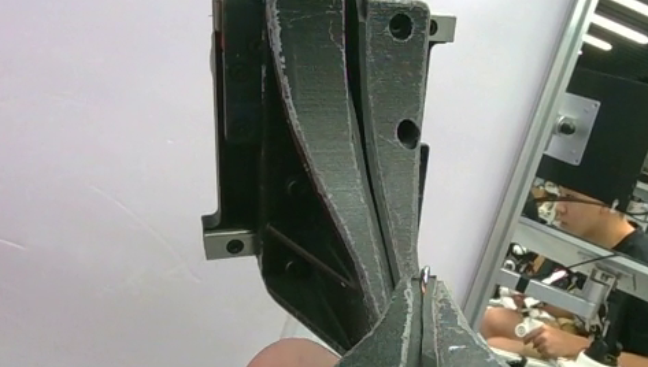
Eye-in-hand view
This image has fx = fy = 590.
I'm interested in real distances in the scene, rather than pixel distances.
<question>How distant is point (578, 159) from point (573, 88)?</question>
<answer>4.9 inches.</answer>
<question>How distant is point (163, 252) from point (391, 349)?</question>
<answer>32.5 inches.</answer>
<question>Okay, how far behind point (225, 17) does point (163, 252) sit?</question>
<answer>27.7 inches.</answer>
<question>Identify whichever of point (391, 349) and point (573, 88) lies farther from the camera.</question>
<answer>Point (573, 88).</answer>
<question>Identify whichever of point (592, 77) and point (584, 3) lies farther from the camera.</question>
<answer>Point (592, 77).</answer>
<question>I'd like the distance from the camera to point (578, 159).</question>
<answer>38.6 inches.</answer>
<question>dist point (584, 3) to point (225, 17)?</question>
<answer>30.7 inches.</answer>
